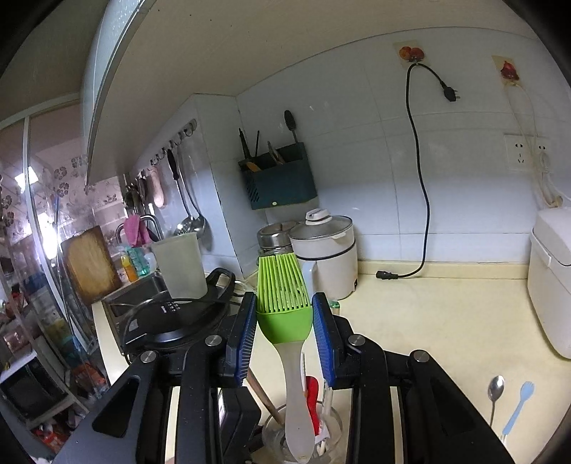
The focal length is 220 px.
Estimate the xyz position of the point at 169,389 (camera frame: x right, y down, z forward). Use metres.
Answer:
(-0.044, 0.058, 0.064)

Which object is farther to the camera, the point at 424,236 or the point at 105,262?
the point at 105,262

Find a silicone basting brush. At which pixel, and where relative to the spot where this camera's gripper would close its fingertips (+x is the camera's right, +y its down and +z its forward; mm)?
(283, 304), offset (-1, -3, -11)

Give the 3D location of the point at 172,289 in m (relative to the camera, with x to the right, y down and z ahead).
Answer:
(-0.279, 0.117, 0.501)

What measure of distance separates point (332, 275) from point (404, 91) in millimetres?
492

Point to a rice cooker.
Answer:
[551, 285]

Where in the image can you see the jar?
[337,423]

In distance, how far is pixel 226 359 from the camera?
72 mm

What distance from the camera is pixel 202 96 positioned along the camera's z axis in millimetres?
550

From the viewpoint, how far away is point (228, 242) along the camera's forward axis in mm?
676

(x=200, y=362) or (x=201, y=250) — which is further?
(x=201, y=250)

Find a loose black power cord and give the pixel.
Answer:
[387, 275]

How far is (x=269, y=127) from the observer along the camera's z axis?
62.6 cm

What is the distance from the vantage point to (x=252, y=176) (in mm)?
642

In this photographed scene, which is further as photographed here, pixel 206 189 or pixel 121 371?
pixel 206 189

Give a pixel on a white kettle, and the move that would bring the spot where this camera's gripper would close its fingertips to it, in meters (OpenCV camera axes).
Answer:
(328, 253), offset (0.105, -0.013, 0.362)

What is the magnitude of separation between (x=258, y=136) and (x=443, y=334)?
2.439 feet

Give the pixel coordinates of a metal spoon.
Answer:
(495,392)

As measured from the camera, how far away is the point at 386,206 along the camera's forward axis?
20.49 inches

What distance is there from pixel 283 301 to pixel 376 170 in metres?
0.50

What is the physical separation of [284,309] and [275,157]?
1.800 ft

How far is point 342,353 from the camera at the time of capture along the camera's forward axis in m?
0.07

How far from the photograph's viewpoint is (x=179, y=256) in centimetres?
49.0
